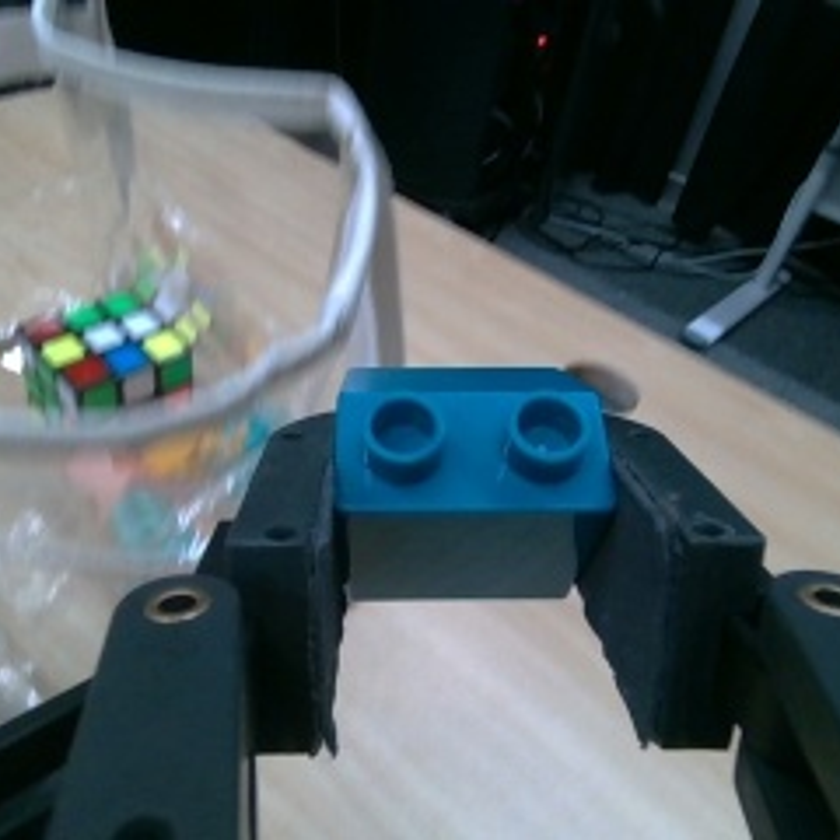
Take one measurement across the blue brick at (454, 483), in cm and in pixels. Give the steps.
Real size ≈ 3.1 cm
Opposite edges: (337, 483), (610, 483)
Size in pixels = 610 − 337 = 273 px
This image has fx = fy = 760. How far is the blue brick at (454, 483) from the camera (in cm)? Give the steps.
Distance = focal length × real size / size in pixels = 760 × 3.1 / 273 = 8.6 cm
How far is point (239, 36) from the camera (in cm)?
166.9
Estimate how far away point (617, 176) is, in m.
2.24
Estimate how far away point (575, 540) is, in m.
0.09
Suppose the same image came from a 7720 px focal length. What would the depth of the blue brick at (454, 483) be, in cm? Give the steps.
Distance = focal length × real size / size in pixels = 7720 × 3.1 / 273 = 87.7 cm
